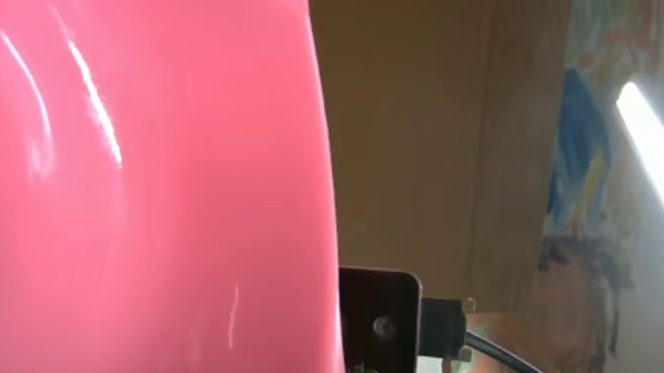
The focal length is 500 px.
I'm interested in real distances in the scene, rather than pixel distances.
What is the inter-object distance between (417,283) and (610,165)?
2673mm

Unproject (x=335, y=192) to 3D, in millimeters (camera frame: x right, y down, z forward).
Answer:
(7, 11, 818)

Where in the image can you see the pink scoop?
(77, 214)

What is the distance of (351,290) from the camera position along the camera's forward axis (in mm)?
179

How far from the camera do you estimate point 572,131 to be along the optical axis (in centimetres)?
245.8

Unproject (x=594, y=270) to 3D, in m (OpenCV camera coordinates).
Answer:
(1.389, 0.447, 2.554)

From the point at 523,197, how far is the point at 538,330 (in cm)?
205.9

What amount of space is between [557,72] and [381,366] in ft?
2.55

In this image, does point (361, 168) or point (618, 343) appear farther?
point (618, 343)

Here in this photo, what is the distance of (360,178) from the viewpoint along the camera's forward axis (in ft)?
2.69

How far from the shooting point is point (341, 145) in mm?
809

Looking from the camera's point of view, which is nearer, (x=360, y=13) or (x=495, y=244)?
(x=360, y=13)

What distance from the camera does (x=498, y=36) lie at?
80.5 centimetres

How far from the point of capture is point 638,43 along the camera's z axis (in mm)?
2333

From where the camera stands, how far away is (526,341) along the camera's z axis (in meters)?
2.60

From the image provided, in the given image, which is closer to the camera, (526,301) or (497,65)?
(497,65)

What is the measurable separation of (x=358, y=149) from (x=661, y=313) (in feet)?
8.28

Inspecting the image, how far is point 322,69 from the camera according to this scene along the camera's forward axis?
79.2 centimetres
